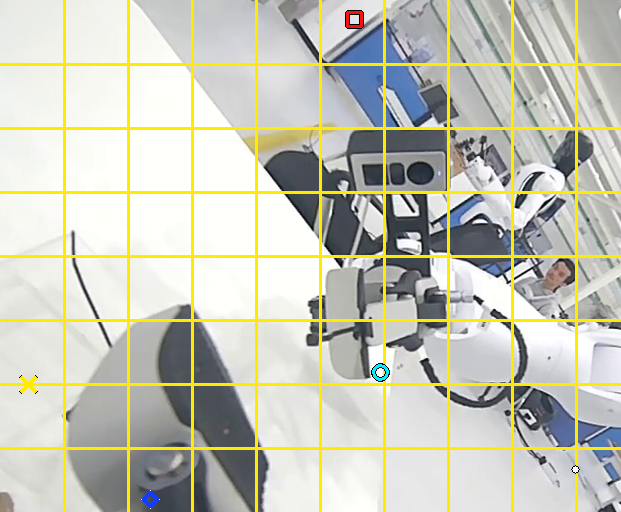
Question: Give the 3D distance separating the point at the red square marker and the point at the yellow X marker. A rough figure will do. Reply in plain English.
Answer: About 15 feet, straight-line.

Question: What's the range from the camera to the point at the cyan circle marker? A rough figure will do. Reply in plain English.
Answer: Depth: 2 feet.

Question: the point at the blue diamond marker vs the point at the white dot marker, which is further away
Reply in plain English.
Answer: The point at the white dot marker lies farther out.

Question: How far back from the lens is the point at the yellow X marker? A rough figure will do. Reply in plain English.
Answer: Around 1 foot.

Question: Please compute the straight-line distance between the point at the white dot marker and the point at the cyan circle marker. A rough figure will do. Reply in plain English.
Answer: approx 17 feet

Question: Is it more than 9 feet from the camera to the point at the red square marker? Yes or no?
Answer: yes

